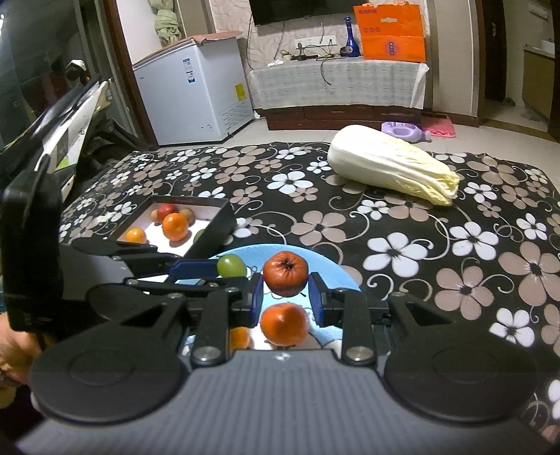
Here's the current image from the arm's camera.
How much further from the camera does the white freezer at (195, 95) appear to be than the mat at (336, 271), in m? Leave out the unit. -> 1.49
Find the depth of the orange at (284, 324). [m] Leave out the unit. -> 0.19
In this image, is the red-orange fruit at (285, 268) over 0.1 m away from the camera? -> Yes.
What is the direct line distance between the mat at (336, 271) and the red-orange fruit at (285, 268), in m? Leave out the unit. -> 0.11
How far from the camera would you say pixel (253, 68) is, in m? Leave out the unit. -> 2.04
